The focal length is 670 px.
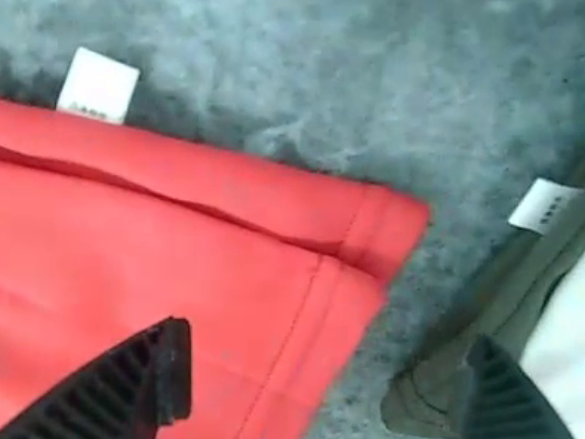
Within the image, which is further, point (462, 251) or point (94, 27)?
point (462, 251)

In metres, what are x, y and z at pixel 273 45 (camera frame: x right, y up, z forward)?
(-0.004, 0.040, 0.154)

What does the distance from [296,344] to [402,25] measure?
9.5 cm

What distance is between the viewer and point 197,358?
20.3 centimetres

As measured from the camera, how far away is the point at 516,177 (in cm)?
17.2

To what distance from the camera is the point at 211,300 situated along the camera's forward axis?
19.0 centimetres

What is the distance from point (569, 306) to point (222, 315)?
91mm

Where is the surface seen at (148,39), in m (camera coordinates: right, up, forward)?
(-0.033, 0.042, 0.153)

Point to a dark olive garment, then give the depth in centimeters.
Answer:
(532, 276), 16.0 centimeters

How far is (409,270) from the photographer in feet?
0.61

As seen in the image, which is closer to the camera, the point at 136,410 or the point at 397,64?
the point at 136,410

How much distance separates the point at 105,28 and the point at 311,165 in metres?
0.06

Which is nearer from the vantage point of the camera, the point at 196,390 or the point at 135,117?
the point at 135,117

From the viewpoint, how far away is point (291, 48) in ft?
0.51

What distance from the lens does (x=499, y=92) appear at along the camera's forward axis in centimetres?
16.1

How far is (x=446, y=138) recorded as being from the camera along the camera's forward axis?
167 millimetres

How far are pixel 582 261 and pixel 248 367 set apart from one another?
10.0 centimetres

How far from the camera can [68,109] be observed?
160 mm
